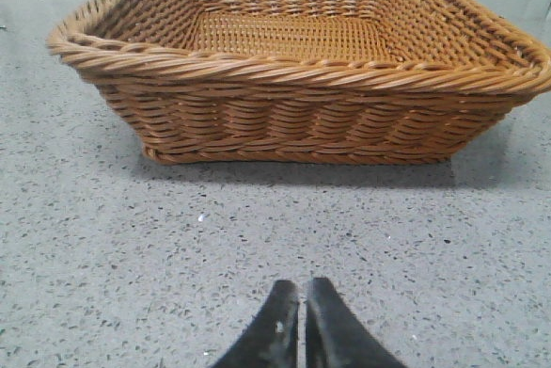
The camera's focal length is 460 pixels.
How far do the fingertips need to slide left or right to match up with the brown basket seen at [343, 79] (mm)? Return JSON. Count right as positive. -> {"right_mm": 20}
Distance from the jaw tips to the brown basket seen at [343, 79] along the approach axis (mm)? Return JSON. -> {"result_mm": 103}
